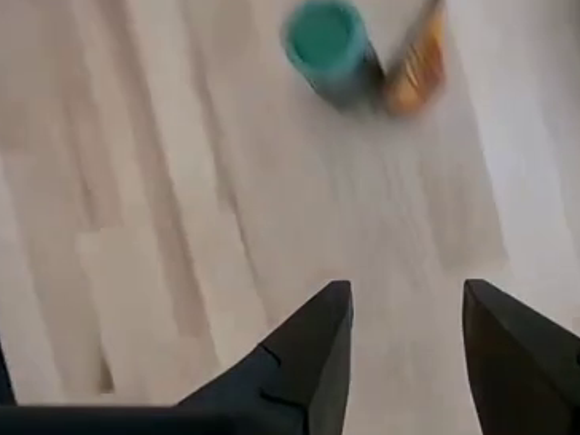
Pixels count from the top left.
Prompt: Looking at the image, how far left or right of the fingertips is the brown packet near (416, 75)? Answer in a sentence.
Response: For the fingers to line up with the brown packet near (416, 75), the hand should shift 2.3 cm to the right.

Prompt: How much higher or lower than the tool line is the brown packet near (416, 75), as seen by the wrist camera? Answer in a sentence.
Response: The up/down offset of the brown packet near (416, 75) from the tool axis, in the end effector's frame, is 2.3 cm up.

Prompt: Would the brown packet near (416, 75) remain out ahead of the end effector after it moves 10 cm forward?
Response: yes

